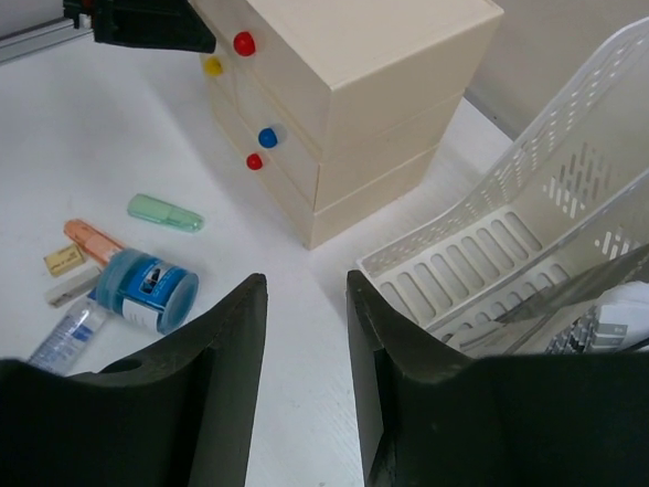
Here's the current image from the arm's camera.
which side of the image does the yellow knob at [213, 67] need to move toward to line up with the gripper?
right

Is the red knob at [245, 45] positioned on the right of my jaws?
No.

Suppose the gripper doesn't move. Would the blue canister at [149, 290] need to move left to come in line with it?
No.

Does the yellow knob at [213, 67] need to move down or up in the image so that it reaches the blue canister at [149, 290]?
down

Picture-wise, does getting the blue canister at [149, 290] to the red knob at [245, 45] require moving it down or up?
up

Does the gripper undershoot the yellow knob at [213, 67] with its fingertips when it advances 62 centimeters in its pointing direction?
No.

